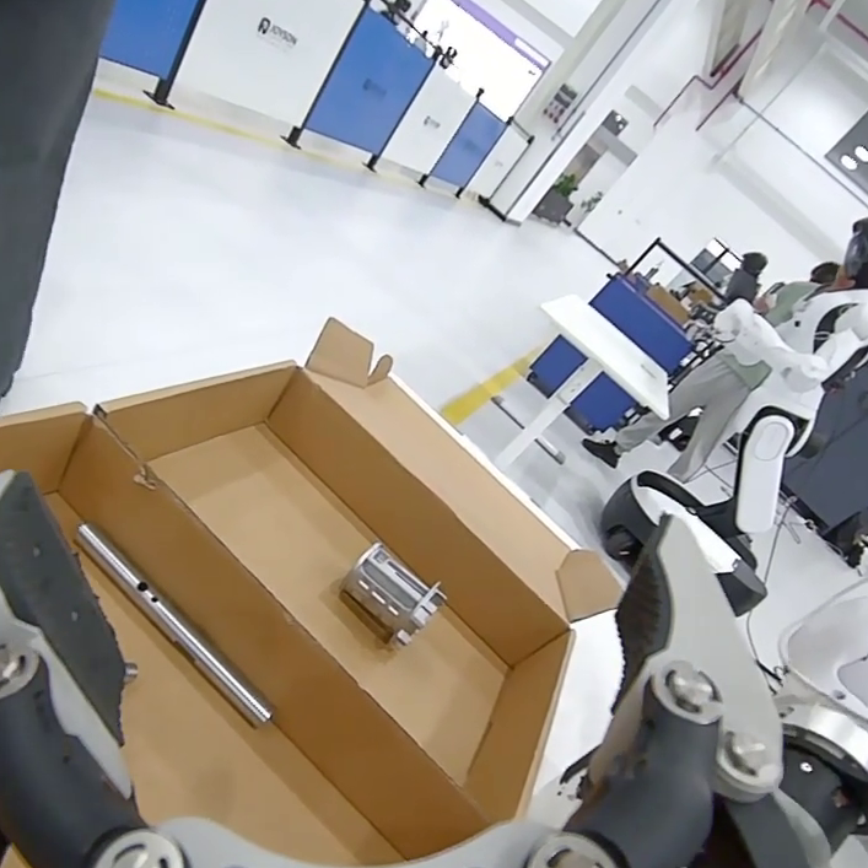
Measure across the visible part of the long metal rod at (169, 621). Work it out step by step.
True size ≈ 15.1 cm
Opposite edges: (78, 528), (267, 721)
Apparent size = √((267 - 78)² + (721 - 528)²) = 270 px
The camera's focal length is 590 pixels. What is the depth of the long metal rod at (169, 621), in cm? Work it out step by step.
Depth = focal length · true size / apparent size = 590 · 15.1 / 270 = 33.0 cm
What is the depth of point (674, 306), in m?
3.364
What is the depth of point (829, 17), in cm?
493.4
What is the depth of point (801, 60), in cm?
516.5
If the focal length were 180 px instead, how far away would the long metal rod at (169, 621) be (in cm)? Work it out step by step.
Depth = focal length · true size / apparent size = 180 · 15.1 / 270 = 10.1 cm
